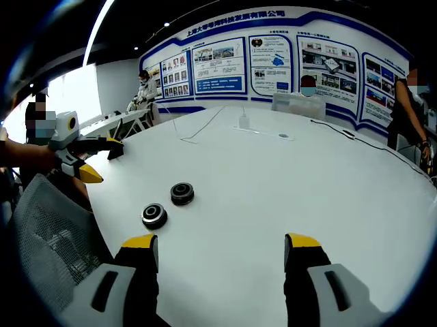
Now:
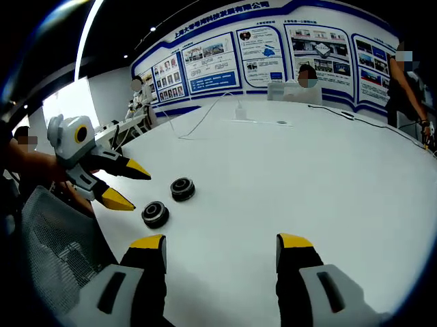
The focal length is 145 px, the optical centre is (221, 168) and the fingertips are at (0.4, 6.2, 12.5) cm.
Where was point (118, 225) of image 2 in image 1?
[116, 222]
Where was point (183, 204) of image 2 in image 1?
[182, 208]
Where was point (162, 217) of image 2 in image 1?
[160, 220]
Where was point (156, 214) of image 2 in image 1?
[155, 216]
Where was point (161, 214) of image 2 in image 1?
[160, 217]
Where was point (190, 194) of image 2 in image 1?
[189, 199]
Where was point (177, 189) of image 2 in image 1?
[177, 193]
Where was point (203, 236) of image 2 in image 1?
[200, 241]
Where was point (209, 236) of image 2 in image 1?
[206, 242]
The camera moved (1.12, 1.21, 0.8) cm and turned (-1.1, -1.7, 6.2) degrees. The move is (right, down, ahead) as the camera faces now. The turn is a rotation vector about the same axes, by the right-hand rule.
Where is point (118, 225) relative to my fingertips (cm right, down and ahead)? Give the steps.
Same point in image 1: (116, 222)
Lens distortion: too large to triangulate
Estimated depth ~ 19.8 cm
Right of the camera ~ -18.6 cm
Down from the camera ~ 10.3 cm
Offset = (right, down, depth) - fingertips = (-18.6, 10.3, 19.8) - (0.4, 6.2, 12.5) = (-19.0, 4.1, 7.3) cm
Would the fingertips close on that exact spot? no
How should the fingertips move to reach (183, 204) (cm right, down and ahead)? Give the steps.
Same point in image 1: (182, 208)
Lens distortion: small
Corrected for the turn = (182, 208) rotated by (1.1, 1.7, -6.2) degrees = (191, 208)
Parallax in x = 191 - 183 = 8 px, too small to triangulate
Estimated depth ~ 22.9 cm
Right of the camera ~ -6.3 cm
Down from the camera ~ 5.9 cm
Offset = (right, down, depth) - fingertips = (-6.3, 5.9, 22.9) - (0.4, 6.2, 12.5) = (-6.7, -0.3, 10.4) cm
Would the fingertips close on that exact spot? no
